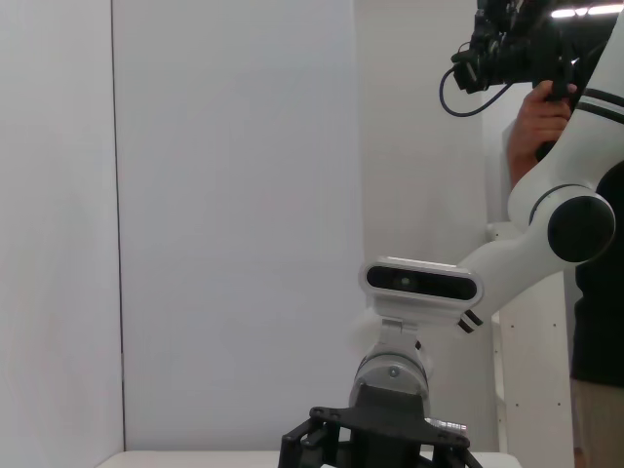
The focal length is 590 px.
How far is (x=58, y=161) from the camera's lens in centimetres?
76.8

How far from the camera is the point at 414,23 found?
1.776 metres

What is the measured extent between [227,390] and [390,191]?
1.003 meters

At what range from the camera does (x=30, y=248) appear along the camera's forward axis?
70.3 centimetres

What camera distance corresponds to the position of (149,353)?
0.903m

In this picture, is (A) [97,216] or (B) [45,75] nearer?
(B) [45,75]

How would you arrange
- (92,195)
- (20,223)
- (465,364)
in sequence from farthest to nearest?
1. (465,364)
2. (92,195)
3. (20,223)

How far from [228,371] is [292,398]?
10.4 centimetres

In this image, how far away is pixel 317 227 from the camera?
89.7cm

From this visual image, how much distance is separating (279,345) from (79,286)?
0.293 m

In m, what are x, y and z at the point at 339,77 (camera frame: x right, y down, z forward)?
(0.053, -0.246, 0.916)

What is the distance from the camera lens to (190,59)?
0.927 metres

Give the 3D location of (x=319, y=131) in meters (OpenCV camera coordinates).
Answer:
(0.021, -0.162, 0.909)

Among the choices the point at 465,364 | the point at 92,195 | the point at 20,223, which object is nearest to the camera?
the point at 20,223

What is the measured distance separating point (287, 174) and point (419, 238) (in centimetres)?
91.6

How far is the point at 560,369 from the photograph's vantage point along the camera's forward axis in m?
1.825

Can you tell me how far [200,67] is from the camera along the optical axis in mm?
925

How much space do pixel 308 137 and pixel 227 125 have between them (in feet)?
0.415

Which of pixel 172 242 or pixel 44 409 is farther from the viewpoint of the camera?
pixel 172 242

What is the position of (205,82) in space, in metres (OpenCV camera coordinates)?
(-0.155, -0.239, 0.923)

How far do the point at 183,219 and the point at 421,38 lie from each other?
1158 mm

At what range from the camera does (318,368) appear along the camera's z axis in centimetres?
88.1
